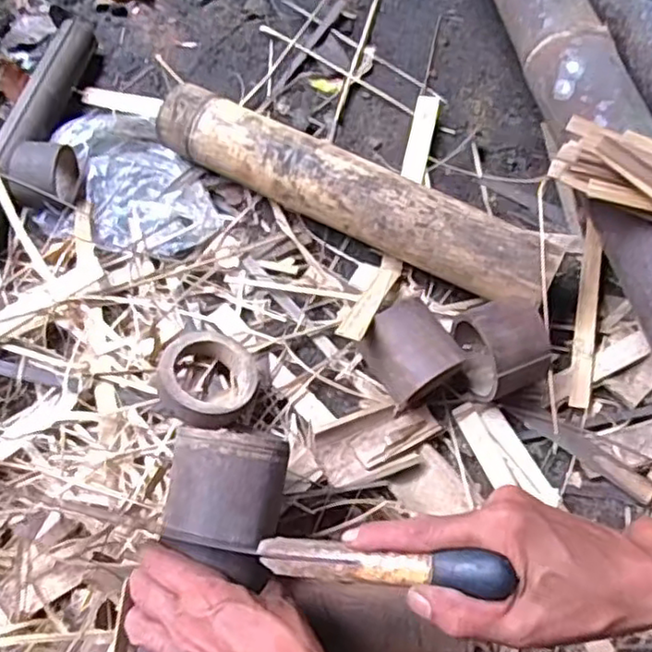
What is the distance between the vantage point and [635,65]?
67.7 centimetres

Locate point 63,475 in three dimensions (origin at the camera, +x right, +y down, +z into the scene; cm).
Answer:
(-21.8, 12.4, 55.3)

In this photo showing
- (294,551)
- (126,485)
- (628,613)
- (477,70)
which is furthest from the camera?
(477,70)

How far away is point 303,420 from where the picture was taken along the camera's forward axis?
62.3 cm

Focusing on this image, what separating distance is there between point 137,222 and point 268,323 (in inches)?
7.03

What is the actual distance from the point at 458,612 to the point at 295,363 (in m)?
0.353

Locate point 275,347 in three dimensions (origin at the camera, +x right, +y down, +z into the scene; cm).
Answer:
(-4.9, 2.1, 64.5)

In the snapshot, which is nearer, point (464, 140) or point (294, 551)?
point (294, 551)

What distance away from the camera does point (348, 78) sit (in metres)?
0.810

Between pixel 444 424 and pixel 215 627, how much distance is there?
0.298m

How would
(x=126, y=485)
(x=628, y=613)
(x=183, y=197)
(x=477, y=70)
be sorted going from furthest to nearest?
(x=477, y=70)
(x=183, y=197)
(x=126, y=485)
(x=628, y=613)

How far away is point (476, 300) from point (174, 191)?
34.8 cm

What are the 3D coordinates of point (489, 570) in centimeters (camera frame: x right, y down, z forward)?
(8.2, 12.3, 33.4)

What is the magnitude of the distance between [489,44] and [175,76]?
1.286 feet

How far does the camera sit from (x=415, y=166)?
2.455 ft

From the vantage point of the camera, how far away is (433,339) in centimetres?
58.6

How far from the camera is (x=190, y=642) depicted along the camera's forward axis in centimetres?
39.9

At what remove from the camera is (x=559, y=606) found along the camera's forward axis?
32.8 cm

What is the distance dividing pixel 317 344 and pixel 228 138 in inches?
9.17

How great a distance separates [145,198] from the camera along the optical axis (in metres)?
0.737

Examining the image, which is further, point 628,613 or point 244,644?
point 244,644

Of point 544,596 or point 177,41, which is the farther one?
point 177,41

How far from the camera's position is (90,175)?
2.375 feet
